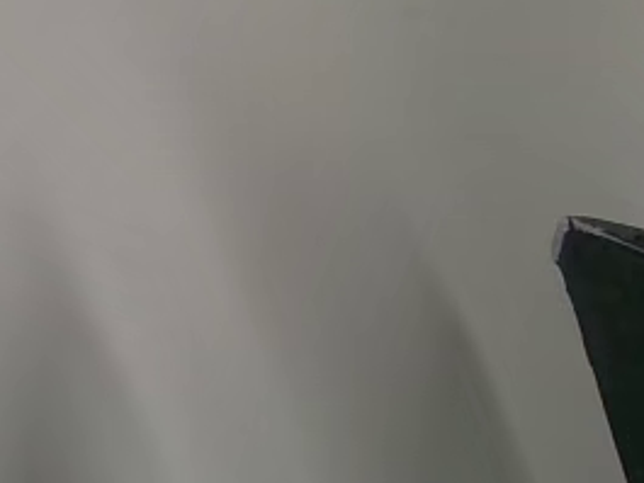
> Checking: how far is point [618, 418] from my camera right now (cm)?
9.8 centimeters
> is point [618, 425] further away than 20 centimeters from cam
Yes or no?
No
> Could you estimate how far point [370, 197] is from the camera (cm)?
13.8 centimeters
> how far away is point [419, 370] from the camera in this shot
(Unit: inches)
5.2 inches
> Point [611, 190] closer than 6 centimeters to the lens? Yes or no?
No
